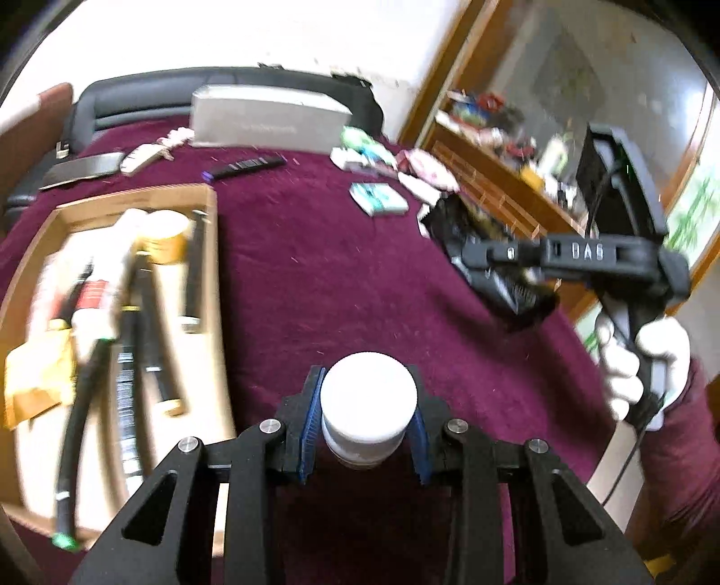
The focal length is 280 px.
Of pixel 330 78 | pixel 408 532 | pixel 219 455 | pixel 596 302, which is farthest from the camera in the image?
pixel 330 78

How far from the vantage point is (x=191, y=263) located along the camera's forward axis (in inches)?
7.75

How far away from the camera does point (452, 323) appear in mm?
279

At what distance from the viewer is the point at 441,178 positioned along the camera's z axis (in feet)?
1.801

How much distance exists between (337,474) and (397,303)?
169mm

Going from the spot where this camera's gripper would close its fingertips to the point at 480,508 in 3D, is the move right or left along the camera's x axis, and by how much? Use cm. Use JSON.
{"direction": "right", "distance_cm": 2.7}

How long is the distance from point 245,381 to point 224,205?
21.8 cm

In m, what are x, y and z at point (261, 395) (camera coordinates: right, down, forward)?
(-0.066, 0.060, 0.167)

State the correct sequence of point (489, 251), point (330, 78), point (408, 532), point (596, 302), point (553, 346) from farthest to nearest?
point (330, 78), point (596, 302), point (553, 346), point (489, 251), point (408, 532)

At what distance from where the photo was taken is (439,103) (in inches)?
51.34

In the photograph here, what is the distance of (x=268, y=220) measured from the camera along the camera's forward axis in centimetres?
28.9

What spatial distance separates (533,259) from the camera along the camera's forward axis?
155 millimetres

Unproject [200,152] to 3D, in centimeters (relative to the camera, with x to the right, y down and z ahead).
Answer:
(-26.6, -25.0, 34.9)

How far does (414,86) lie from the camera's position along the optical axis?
1430 mm

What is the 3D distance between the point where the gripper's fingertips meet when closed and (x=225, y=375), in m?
0.098

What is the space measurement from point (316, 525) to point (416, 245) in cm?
33.0

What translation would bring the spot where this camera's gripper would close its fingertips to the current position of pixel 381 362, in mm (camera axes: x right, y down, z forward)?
(7, -14, -35)

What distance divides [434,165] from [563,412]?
1.786 feet

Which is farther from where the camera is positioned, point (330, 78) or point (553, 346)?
point (330, 78)

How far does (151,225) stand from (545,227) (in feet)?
3.621

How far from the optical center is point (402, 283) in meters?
0.295

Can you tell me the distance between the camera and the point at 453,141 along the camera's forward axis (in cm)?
114.6

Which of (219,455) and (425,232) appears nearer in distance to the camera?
(219,455)

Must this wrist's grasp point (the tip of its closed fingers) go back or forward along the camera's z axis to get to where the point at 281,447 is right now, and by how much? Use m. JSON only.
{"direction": "back", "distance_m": 0.058}

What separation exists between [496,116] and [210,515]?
158.7cm

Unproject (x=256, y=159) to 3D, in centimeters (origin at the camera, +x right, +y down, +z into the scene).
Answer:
(-15.8, -21.9, 35.7)

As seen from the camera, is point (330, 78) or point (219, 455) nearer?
point (219, 455)
